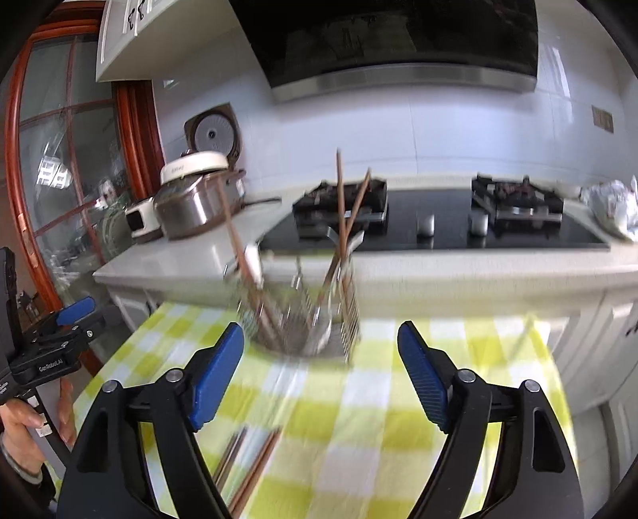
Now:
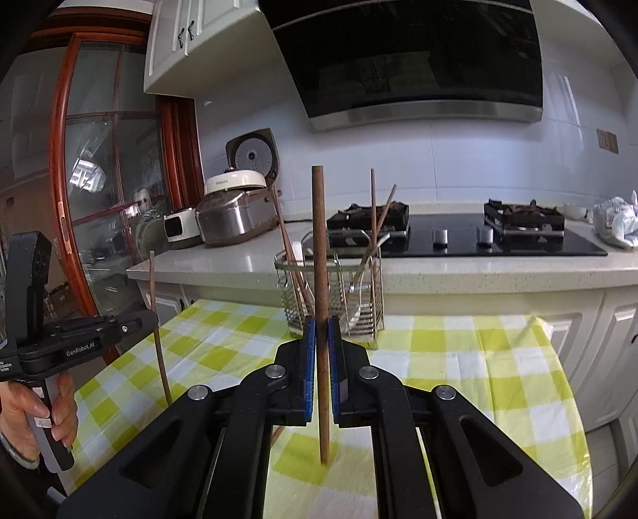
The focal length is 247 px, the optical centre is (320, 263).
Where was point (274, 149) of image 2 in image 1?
[235, 126]
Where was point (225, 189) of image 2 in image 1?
[181, 177]
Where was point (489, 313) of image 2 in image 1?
[481, 315]
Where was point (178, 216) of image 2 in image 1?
[138, 210]
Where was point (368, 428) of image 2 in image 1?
[344, 470]
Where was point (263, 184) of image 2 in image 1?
[224, 165]
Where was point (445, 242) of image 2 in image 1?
[431, 232]
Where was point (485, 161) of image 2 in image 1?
[470, 130]
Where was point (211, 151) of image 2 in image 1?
[171, 133]
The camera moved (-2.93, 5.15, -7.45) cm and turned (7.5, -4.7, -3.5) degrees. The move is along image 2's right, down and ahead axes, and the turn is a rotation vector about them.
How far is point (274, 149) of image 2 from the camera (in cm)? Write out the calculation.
Same point in image 1: (235, 126)
Lens distortion: too large to triangulate
Depth ~ 95.0 cm
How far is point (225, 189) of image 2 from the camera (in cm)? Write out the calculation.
Same point in image 1: (181, 177)
Lens distortion: too large to triangulate
Depth ~ 77.6 cm
